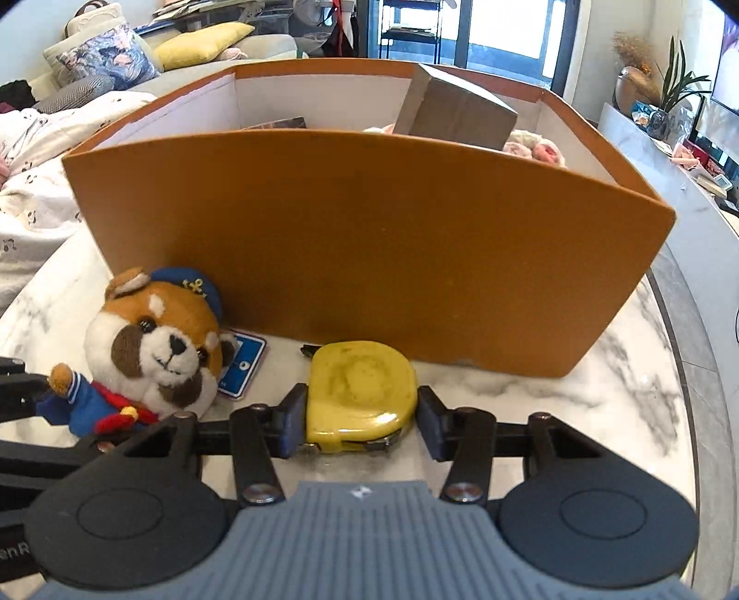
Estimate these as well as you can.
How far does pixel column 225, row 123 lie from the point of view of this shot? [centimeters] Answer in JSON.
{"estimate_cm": 27.7}
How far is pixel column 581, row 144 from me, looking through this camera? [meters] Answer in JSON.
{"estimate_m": 0.169}
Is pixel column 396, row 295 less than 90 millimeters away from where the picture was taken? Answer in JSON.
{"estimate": false}
